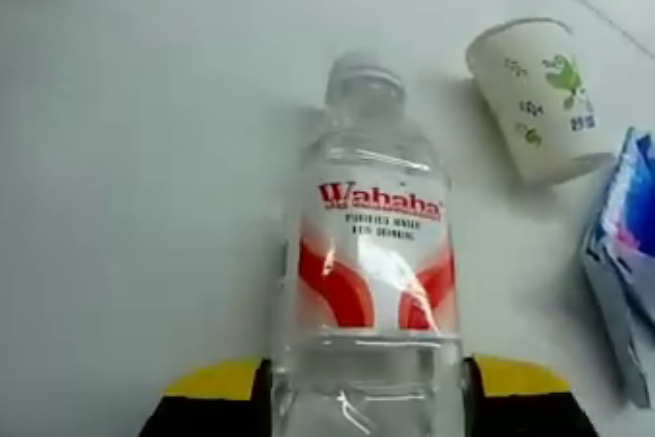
(1) Please identify which of the plastic bottle and the paper cup is nearest the camera.
Solution: The plastic bottle
(2) Depth to the red-and-white label, please.
Solution: 10.4 centimeters
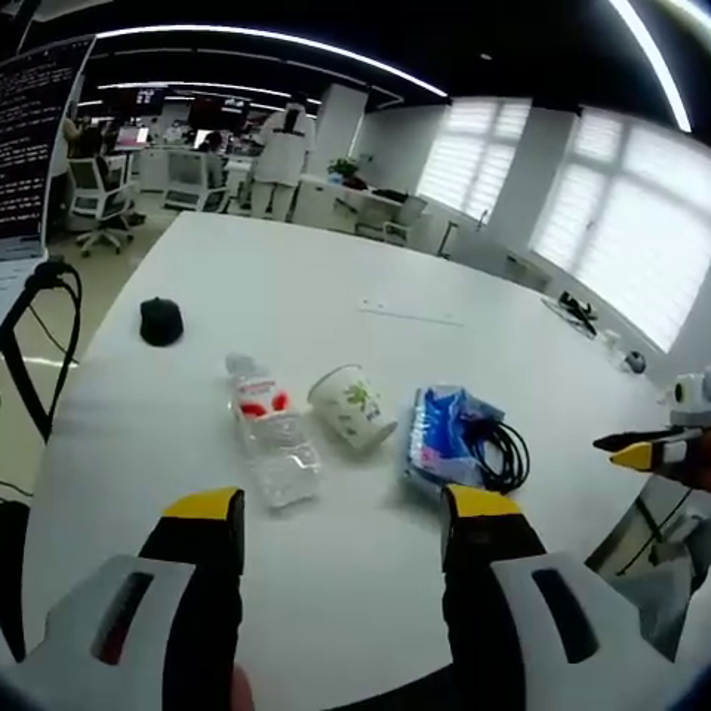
(3) Depth to the white paper cup at pixel (342, 396), please.
Solution: 31.6 centimeters
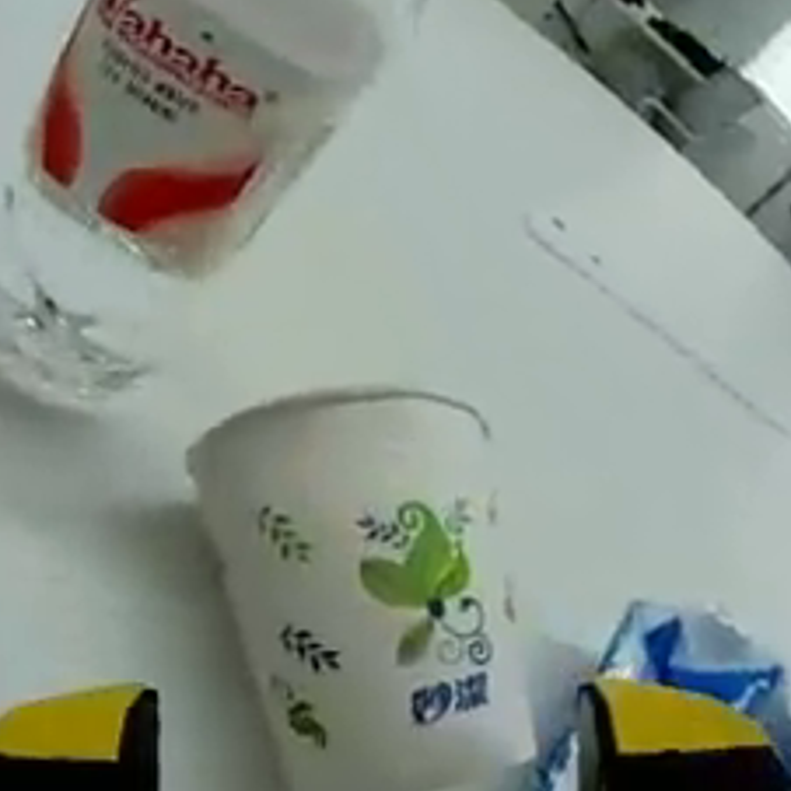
(4) Depth to the paper cup, please.
Solution: 14.6 centimeters
